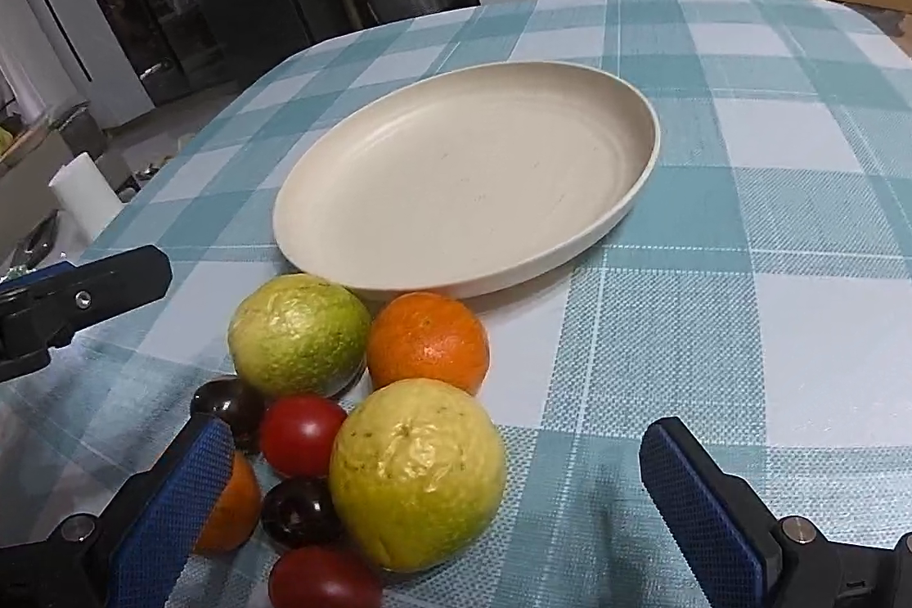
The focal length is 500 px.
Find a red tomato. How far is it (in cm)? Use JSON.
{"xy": [323, 592], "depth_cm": 11.2}
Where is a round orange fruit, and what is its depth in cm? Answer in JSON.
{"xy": [423, 337], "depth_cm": 15.9}
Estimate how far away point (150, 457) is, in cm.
19.6
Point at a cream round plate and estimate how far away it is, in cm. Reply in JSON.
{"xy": [469, 182], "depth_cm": 27.1}
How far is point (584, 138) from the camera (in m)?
0.26
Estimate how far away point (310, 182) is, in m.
0.29
